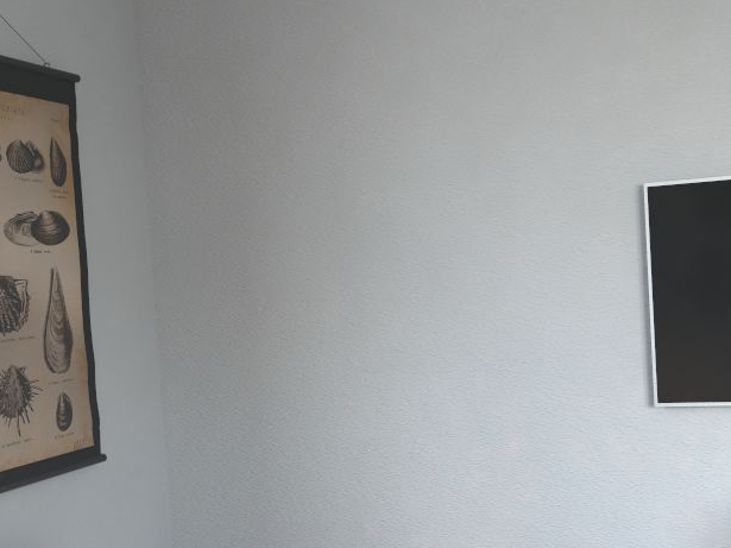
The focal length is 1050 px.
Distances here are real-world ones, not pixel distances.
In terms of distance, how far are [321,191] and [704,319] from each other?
1187 mm

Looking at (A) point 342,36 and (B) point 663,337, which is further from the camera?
(A) point 342,36

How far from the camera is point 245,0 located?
3.33 meters

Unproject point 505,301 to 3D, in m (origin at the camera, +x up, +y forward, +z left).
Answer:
(-0.08, 3.05, -0.41)

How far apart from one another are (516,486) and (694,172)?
1.01 metres

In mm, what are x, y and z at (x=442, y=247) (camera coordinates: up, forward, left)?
(76, 3114, -228)

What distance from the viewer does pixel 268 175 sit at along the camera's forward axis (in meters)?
3.32

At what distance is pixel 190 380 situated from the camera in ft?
11.3

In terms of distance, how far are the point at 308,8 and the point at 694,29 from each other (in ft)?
3.73

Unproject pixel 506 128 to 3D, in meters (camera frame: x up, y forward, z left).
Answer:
(0.41, 3.04, -0.40)

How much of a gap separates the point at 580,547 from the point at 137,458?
1.40 m

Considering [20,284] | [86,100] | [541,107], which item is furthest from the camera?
[86,100]

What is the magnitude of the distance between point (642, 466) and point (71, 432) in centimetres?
161

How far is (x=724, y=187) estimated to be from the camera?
9.16ft

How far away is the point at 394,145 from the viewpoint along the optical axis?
10.4 ft

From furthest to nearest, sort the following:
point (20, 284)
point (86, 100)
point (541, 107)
point (86, 100) > point (541, 107) > point (20, 284)

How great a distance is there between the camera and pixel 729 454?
2.83 m

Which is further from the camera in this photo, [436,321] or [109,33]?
[109,33]

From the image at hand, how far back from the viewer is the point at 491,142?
306 cm

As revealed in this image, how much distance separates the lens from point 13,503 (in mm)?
2771

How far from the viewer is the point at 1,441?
2.70m

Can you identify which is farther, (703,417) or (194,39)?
(194,39)

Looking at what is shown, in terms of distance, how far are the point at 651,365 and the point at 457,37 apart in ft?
3.57
